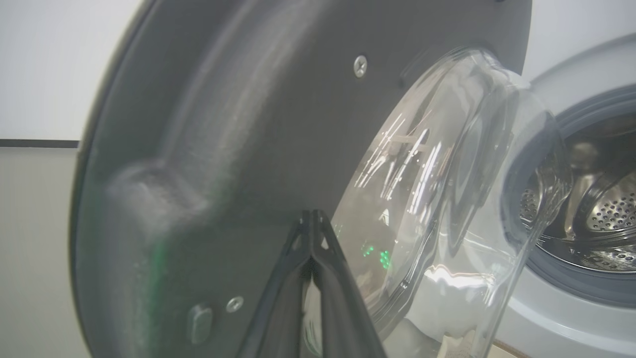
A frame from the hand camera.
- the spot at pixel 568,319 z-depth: 38.2 cm
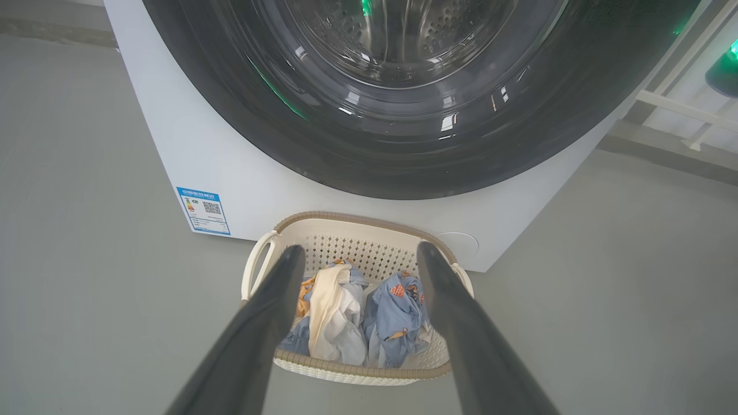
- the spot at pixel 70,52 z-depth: 88.2 cm
